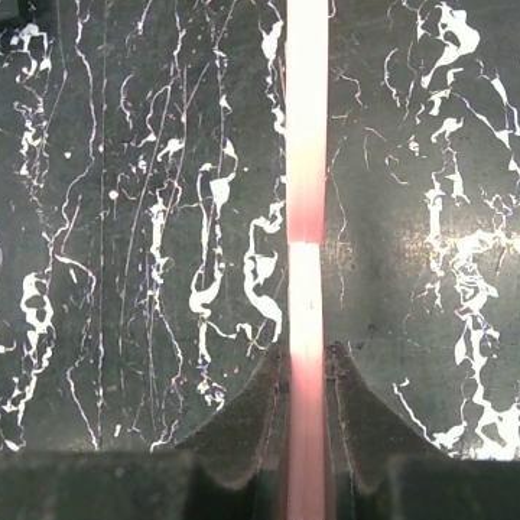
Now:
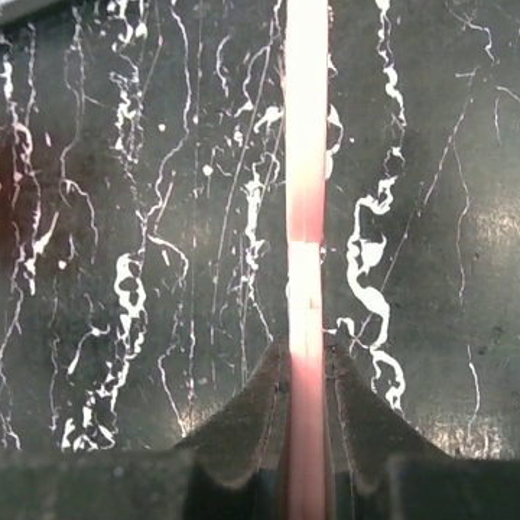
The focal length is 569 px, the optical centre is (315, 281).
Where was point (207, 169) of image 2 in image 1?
[113, 194]
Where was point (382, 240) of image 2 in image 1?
[273, 255]
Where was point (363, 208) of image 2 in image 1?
[256, 228]
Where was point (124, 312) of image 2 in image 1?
[31, 329]
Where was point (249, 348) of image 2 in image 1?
[155, 356]
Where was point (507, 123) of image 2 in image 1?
[374, 157]
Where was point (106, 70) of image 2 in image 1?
[9, 99]
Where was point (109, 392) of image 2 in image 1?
[15, 406]
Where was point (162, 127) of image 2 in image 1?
[68, 155]
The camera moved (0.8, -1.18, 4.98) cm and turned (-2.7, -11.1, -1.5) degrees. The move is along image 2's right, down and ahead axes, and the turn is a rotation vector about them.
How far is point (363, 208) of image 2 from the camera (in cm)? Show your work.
Match in image 1: (256, 228)
Lens distortion: small
With the camera's turn undone = (256, 228) rotated by (2.7, 11.1, 1.5) degrees = (368, 201)
Parallax in y = 201 - 208 = -7 px, too small to triangulate
Depth by eye: about 33.3 cm
